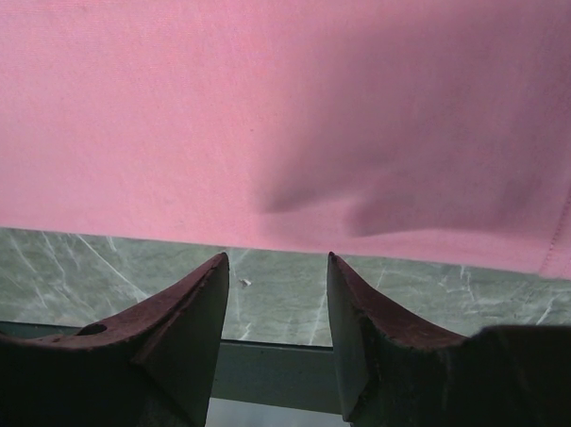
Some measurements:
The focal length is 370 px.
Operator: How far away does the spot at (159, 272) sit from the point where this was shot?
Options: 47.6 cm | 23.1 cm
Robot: 23.1 cm
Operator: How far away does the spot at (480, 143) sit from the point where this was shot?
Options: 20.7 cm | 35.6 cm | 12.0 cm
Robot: 12.0 cm
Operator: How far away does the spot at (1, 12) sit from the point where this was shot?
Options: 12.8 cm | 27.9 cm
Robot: 12.8 cm
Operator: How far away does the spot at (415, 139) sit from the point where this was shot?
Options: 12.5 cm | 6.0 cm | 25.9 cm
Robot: 12.5 cm
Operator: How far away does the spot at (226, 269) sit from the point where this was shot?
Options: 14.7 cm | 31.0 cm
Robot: 14.7 cm
